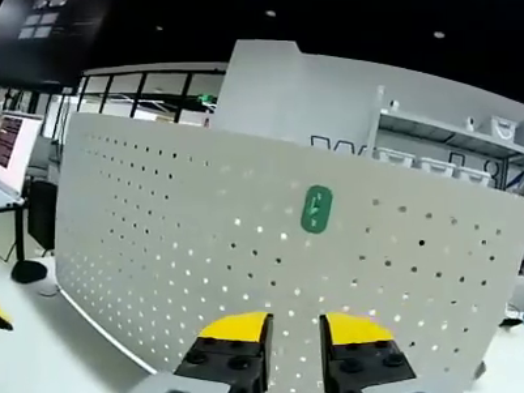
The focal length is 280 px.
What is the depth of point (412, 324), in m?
0.224
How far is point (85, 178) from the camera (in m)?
0.371
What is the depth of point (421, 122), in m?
1.976
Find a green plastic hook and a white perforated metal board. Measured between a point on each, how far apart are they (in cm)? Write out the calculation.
Green plastic hook: at (316, 210), depth ~ 25.8 cm
White perforated metal board: at (250, 281), depth ~ 27.4 cm
Difference in the image plane ~ 10.1 cm
Depth difference = 27.4 - 25.8 = 1.6 cm
Straight-line distance = sqrt(difference in the image plane**2 + depth difference**2) = sqrt(10.1**2 + 1.6**2) = 10.2 cm
